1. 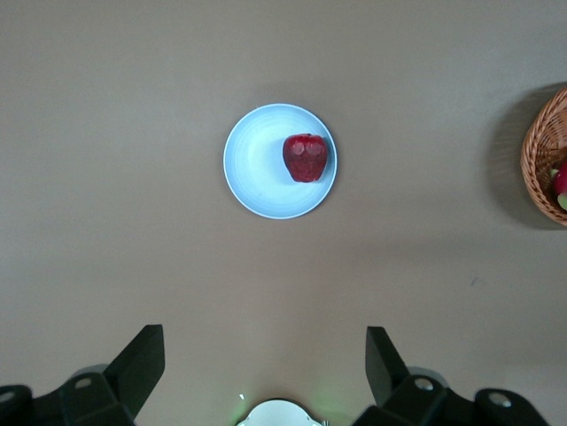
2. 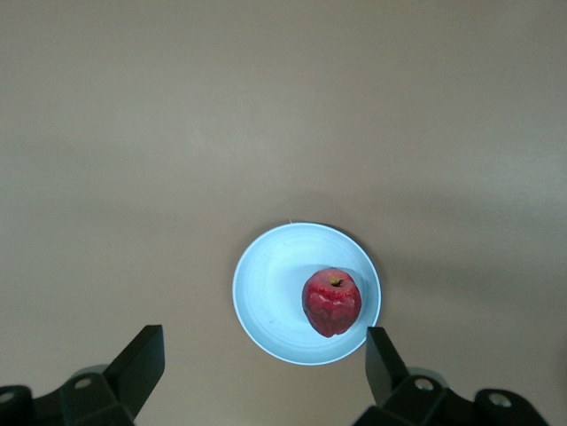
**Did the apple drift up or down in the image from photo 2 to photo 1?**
Up.

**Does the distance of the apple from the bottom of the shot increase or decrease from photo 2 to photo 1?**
Increase.

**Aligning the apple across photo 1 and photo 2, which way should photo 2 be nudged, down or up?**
Up.

